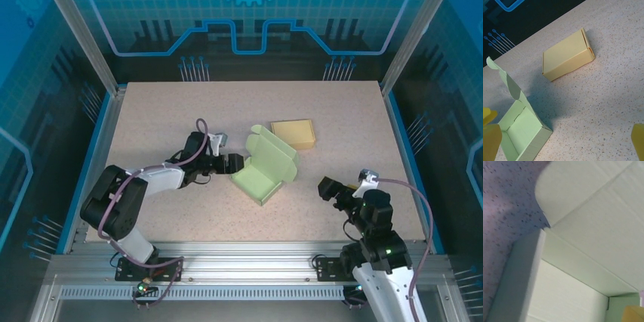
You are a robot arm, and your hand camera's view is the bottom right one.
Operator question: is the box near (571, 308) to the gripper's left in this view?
No

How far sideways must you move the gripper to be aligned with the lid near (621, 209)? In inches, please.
It's 2.0 inches right.

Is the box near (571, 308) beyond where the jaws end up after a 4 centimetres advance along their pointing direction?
Yes

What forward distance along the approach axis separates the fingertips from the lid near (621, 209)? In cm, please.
The lid near (621, 209): 5.8 centimetres.

